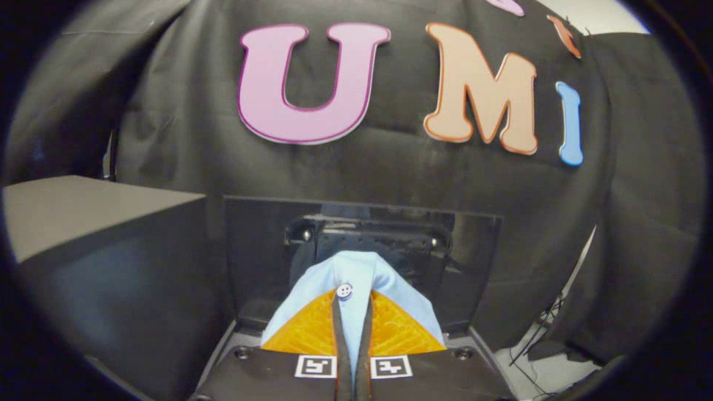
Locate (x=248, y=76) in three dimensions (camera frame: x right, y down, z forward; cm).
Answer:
(-21.9, -28.2, 38.8)

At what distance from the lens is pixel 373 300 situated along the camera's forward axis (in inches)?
4.69

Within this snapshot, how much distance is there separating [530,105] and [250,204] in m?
0.623

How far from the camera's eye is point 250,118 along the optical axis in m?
0.412

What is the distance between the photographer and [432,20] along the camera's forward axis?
0.362m

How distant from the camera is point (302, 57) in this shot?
380 millimetres

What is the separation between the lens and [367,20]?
1.170 ft

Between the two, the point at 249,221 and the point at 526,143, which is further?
the point at 526,143

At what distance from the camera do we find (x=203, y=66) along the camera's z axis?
1.225ft

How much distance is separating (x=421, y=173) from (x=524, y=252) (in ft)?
1.321

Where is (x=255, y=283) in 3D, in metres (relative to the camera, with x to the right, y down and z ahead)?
(-0.130, 0.122, 0.273)

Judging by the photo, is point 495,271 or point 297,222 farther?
point 495,271

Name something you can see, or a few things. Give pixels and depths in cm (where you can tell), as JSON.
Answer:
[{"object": "washing machine", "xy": [465, 332], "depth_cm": 29.8}, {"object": "black cloth wall", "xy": [399, 170], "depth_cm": 44.0}, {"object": "light blue garment", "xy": [355, 273]}]

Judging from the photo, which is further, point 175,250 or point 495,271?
point 495,271

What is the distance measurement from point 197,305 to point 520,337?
1038 mm

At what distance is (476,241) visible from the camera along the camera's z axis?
27.6cm

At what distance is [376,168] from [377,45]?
27.8cm

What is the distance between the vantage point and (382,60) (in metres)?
0.380
